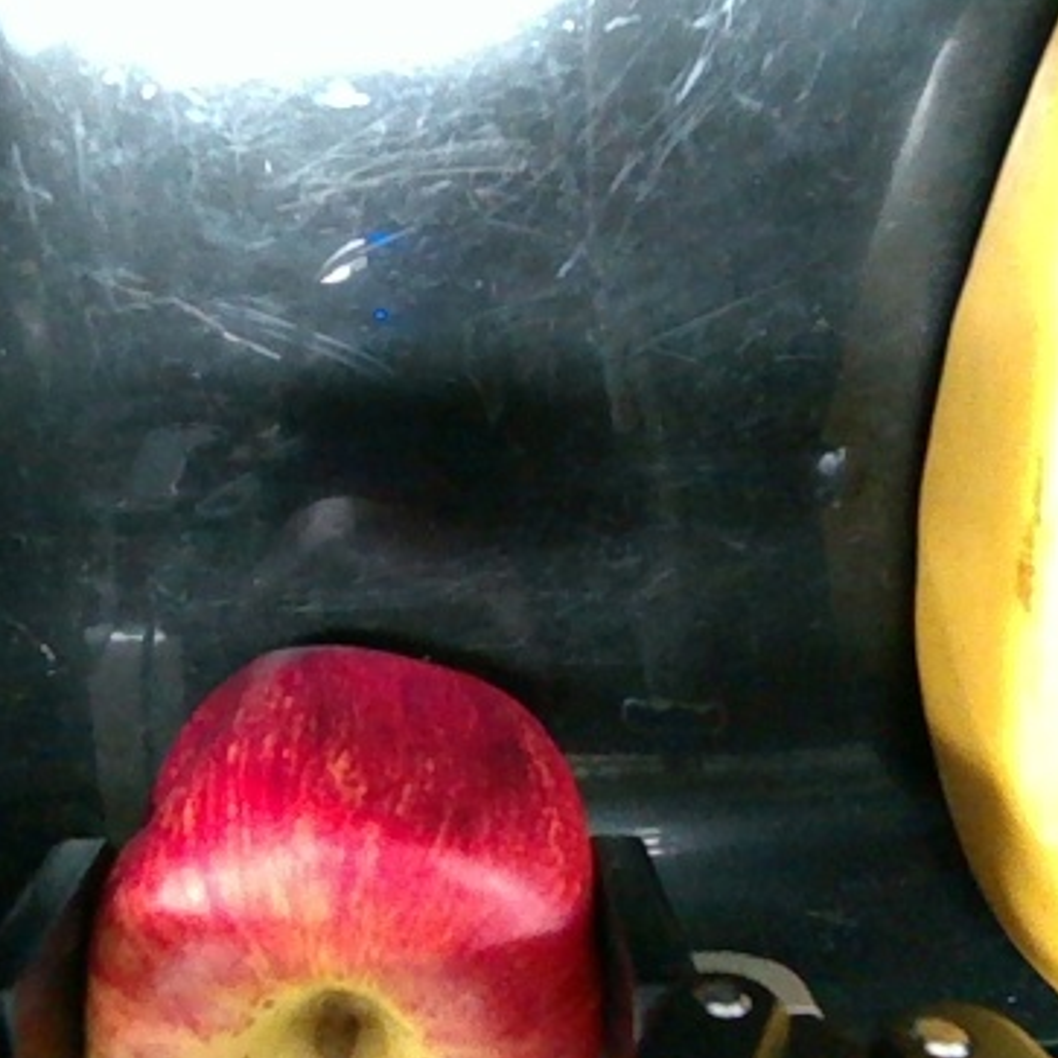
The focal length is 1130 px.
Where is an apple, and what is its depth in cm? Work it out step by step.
Location: (345, 937)
Opposite edges: (103, 897), (593, 897)
Size in the image = 593 − 103 = 490 px
Actual size ≈ 5.8 cm
Distance from the camera = focal length × actual size ÷ size in the image = 1130 × 5.8 ÷ 490 = 13.4 cm
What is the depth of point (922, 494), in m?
0.18
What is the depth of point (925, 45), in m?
0.16
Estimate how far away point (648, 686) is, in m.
0.18
